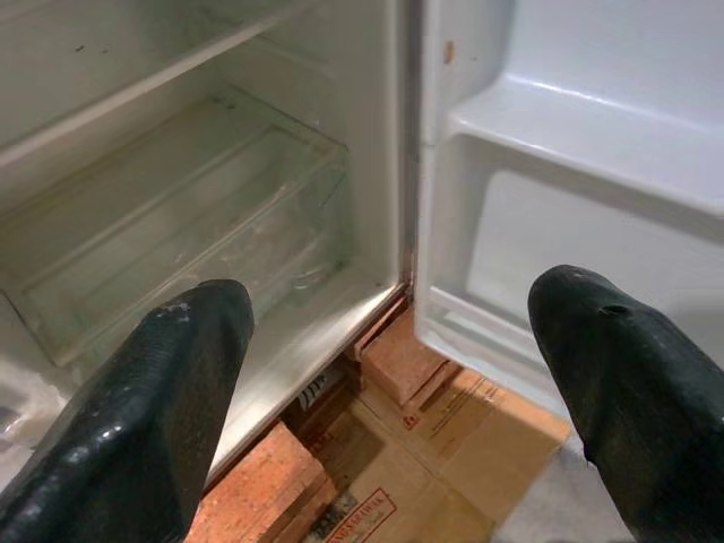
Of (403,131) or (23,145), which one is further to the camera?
(403,131)

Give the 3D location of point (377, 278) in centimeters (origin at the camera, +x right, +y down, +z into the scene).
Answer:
(1.5, 0.9, 59.7)

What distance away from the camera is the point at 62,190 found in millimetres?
521

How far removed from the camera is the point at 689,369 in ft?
0.204

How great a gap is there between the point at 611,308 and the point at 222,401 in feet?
0.231

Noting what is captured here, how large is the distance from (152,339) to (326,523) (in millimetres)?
781

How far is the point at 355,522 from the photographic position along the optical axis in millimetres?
737

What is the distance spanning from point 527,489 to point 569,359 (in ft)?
2.567

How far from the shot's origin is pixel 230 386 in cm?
8.9

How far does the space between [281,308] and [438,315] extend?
0.669 ft

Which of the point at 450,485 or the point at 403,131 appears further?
the point at 450,485

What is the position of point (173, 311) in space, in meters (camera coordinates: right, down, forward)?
(-0.031, 0.006, 0.074)

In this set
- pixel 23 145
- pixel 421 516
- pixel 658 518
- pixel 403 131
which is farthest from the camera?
pixel 421 516

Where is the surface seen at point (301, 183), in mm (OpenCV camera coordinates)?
(-75, -104, 542)

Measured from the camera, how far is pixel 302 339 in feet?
1.830

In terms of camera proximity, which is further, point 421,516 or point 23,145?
point 421,516

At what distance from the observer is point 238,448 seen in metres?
0.493

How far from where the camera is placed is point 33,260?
18.90 inches

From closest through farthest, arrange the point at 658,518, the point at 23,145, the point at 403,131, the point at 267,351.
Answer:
the point at 658,518, the point at 23,145, the point at 403,131, the point at 267,351

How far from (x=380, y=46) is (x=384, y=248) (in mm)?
254

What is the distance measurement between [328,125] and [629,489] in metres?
0.486

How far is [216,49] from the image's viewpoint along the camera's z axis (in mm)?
364

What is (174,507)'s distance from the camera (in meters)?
0.067
